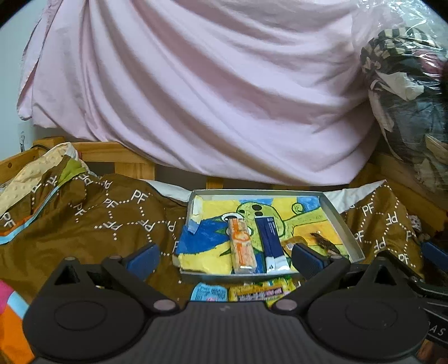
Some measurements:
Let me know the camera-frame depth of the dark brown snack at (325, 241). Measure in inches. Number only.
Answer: 15.8
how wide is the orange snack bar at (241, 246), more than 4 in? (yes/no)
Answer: no
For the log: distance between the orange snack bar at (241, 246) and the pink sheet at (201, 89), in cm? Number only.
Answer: 38.1
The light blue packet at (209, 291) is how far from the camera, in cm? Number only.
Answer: 30.6
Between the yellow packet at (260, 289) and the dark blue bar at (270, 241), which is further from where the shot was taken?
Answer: dark blue bar
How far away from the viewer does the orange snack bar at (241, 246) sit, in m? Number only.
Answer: 0.372
